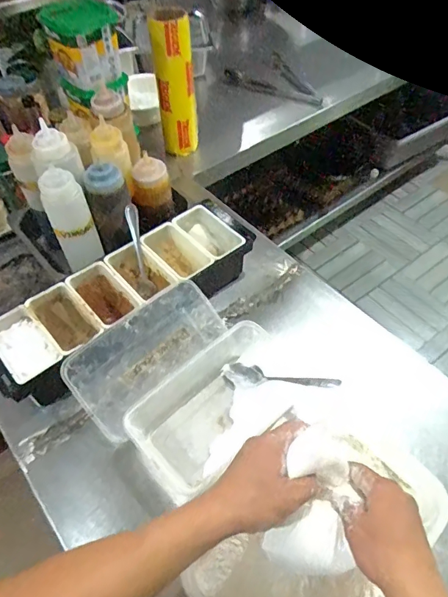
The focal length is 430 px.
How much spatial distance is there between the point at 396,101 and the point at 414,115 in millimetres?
165

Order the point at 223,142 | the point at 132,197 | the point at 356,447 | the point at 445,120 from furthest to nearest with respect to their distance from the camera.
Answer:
the point at 445,120 > the point at 223,142 > the point at 132,197 > the point at 356,447

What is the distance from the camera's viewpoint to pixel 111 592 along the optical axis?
32.4 cm

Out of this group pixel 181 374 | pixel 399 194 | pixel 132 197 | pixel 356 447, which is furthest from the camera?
pixel 399 194

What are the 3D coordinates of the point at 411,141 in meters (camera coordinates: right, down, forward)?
(0.790, -0.662, 1.826)

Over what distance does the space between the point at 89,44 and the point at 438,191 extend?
181.8 cm

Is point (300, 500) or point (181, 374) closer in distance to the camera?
point (300, 500)

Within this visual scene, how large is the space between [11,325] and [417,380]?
2.239 ft

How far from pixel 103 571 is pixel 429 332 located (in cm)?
161.8

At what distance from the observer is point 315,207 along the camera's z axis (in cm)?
176.6

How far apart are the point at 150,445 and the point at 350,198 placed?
150.5 cm

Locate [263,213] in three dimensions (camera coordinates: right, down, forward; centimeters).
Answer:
(16.0, -33.9, 173.5)

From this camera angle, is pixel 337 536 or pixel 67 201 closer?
pixel 337 536

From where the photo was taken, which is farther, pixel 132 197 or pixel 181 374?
pixel 132 197

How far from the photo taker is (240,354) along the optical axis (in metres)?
0.73

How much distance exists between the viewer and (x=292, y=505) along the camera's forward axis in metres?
0.40

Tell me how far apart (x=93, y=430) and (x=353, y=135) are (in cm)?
149.6

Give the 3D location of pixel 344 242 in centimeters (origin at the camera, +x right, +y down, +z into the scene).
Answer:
(53.8, -25.2, 192.9)

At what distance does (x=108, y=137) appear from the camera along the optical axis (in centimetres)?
73.8

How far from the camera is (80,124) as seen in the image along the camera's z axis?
0.77 m

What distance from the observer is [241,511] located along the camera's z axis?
1.246 feet

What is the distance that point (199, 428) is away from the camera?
666mm

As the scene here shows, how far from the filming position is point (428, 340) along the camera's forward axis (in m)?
1.66
